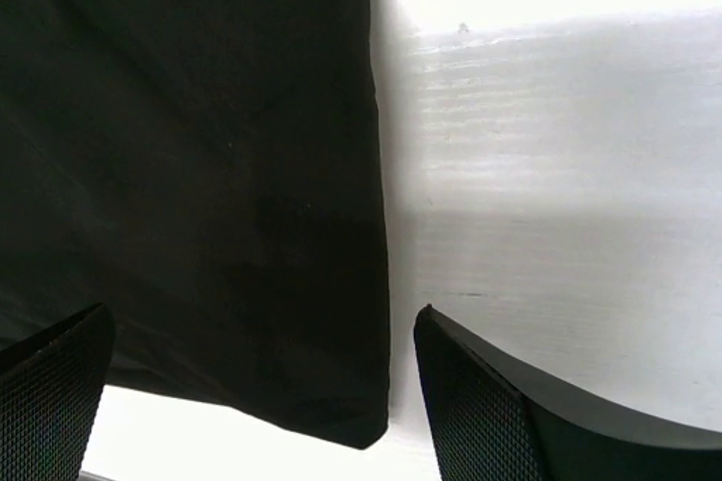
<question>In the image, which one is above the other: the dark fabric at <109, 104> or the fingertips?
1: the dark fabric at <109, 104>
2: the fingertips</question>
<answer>1</answer>
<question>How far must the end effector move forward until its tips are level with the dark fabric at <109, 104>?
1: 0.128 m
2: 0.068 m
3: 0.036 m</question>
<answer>2</answer>
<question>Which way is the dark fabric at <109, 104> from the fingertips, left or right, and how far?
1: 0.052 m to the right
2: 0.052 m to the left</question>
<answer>2</answer>
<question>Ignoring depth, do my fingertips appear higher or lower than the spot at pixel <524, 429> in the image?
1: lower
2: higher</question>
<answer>2</answer>
